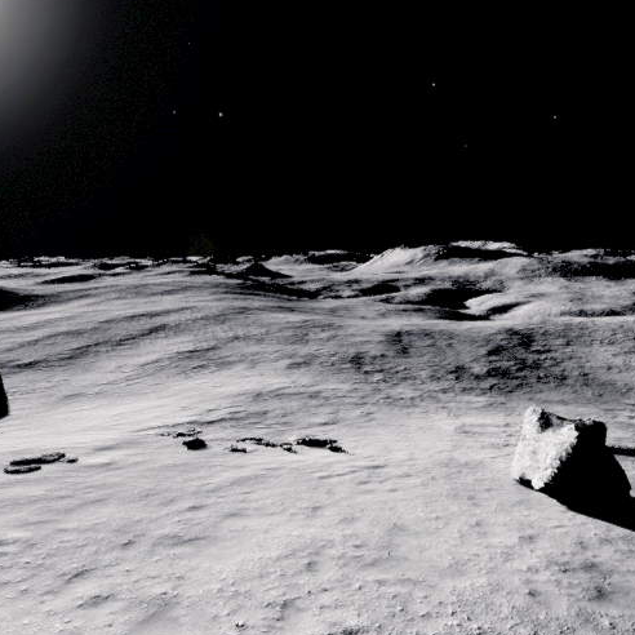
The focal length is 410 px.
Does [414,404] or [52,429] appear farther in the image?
[414,404]

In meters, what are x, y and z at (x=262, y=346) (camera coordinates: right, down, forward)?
(-8.17, 4.49, 59.10)

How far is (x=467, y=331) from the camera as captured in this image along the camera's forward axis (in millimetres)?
69660

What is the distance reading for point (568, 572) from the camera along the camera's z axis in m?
8.74

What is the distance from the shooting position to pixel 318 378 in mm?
41764

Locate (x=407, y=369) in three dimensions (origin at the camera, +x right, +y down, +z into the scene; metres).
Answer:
(9.94, 6.19, 48.00)

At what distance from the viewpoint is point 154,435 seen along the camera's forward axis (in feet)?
70.5

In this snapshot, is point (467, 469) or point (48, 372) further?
point (48, 372)

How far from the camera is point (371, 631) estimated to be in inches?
260

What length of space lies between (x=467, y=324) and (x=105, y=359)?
61.0 m

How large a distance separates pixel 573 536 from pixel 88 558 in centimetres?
1102

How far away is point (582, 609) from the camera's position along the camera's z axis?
7607 mm

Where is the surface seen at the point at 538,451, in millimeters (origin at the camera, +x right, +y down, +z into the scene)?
(6623, 4116, 13121)

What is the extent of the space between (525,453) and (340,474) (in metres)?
5.90

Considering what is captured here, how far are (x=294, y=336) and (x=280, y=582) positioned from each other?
57.9m

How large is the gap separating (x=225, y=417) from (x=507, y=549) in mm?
20029

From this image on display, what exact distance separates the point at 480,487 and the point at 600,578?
16.1 ft

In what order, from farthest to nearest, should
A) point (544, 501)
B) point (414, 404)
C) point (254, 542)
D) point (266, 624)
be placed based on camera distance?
point (414, 404)
point (544, 501)
point (254, 542)
point (266, 624)

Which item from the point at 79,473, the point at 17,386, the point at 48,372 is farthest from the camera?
the point at 48,372

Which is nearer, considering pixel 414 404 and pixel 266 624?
pixel 266 624

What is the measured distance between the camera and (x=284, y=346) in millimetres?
58766

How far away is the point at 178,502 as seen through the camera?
37.0 ft

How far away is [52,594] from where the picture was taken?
6.91m
